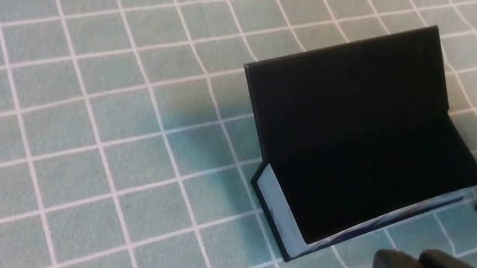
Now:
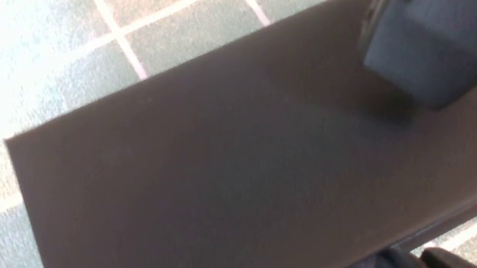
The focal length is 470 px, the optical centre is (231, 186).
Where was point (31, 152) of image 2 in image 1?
[273, 138]
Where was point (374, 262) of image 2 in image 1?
on the gripper
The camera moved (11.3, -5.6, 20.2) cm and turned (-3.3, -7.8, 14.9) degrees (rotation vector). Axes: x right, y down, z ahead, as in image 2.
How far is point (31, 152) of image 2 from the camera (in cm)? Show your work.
Same point in image 1: (273, 138)
Lens distortion: small
Without the rotation = (273, 138) rotated by (3.3, 7.8, -14.9) degrees = (321, 92)
Shift in x = 321 - 31 = 290 px
Pixels from centre = 321 - 231 = 90 px
Depth = (focal length × move right - pixels from centre × move ahead) / shift = (470 × 11.3 - 90 × 20.2) / 290 = (5311 - 1818) / 290 = 3493 / 290 = 12.0 cm
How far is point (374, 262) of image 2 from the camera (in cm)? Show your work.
Same point in image 1: it moves with the camera, so can't triangulate
Depth by eye ≈ 11.7 cm
